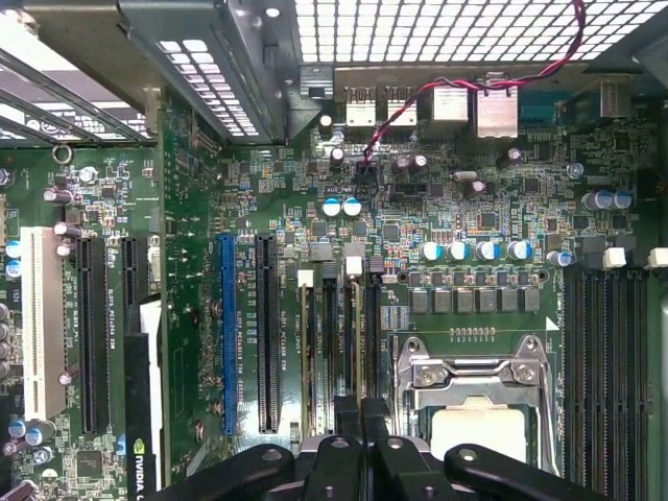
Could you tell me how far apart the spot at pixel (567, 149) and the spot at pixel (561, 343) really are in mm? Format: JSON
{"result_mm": 92}
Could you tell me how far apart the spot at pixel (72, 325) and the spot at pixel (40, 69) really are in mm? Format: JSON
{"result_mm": 122}
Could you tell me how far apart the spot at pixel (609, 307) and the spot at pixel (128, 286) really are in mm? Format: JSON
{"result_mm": 224}
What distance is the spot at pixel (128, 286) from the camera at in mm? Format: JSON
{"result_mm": 187}
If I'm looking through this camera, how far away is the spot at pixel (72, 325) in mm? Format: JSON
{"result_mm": 193}
